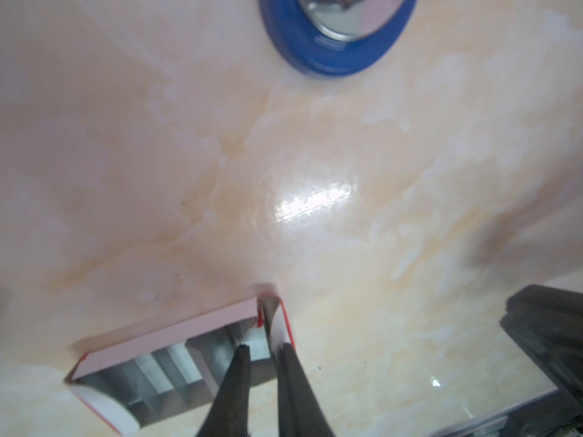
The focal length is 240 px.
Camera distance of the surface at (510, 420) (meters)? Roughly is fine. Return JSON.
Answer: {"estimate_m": 0.24}
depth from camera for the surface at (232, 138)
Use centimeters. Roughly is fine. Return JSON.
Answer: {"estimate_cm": 7}
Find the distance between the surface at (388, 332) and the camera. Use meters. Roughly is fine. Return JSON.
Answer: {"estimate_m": 0.13}
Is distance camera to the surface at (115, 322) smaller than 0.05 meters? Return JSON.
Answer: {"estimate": false}
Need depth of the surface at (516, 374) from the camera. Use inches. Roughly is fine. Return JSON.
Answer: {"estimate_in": 8}
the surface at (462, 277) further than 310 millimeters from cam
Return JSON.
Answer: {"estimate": false}
